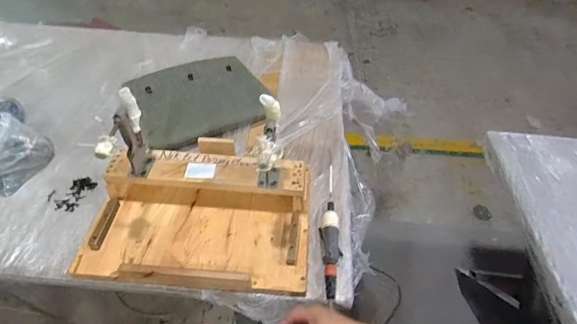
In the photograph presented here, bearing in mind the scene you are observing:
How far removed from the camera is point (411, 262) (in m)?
1.826

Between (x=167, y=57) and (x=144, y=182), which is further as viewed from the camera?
(x=167, y=57)

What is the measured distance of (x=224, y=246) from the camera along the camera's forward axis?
0.866m

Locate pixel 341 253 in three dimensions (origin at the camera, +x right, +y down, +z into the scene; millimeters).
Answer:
(128, 220, 877)

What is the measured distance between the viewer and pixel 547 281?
2.900 ft

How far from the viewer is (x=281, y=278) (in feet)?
2.694

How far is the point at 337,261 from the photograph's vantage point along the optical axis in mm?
846

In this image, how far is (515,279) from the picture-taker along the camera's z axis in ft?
4.355

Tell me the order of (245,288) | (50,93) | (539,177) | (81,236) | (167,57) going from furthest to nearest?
(167,57), (50,93), (539,177), (81,236), (245,288)

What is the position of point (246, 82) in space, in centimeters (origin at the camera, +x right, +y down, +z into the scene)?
(-15.3, -29.1, 131.3)

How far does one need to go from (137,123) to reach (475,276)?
140.6cm

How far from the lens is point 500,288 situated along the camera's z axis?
1346mm

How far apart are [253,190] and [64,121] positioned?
74.0 centimetres

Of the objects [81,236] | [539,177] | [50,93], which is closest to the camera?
[81,236]

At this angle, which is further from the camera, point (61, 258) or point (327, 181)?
point (327, 181)

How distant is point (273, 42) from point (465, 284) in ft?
4.345

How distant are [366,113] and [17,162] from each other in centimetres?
113.5

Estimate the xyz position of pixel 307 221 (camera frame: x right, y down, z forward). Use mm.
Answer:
(47, 150, 920)

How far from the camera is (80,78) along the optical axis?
54.41 inches

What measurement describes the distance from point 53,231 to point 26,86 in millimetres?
743

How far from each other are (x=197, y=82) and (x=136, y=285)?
713 mm

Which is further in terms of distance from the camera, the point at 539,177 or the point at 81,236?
the point at 539,177

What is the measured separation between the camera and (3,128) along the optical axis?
39.50 inches
